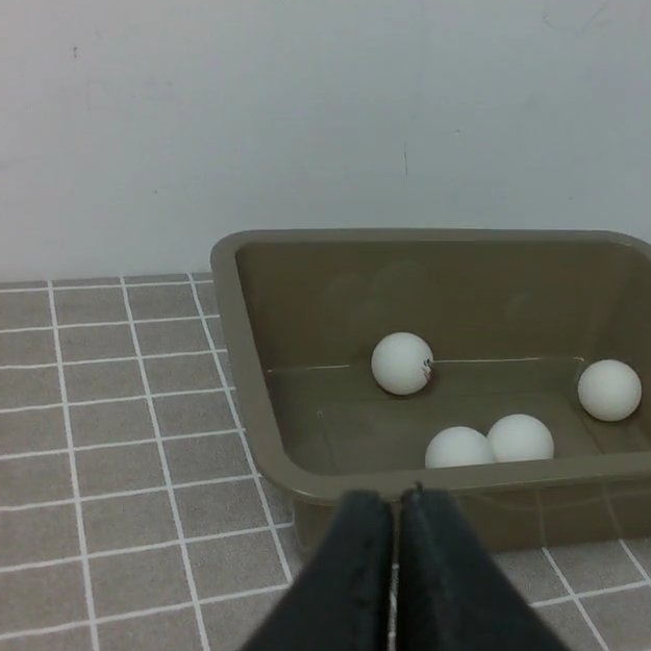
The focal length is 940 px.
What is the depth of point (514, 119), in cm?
70.3
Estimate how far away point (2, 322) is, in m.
0.606
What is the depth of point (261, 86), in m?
0.616
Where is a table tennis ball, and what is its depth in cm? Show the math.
Location: (608, 381)
Edges: (578, 390), (641, 390)
Apparent span = 641 - 578 = 63 px
Real span ≈ 3.9 cm
Distance from the camera = focal length * real span / apparent span = 940 * 3.9 / 63 = 58.2 cm
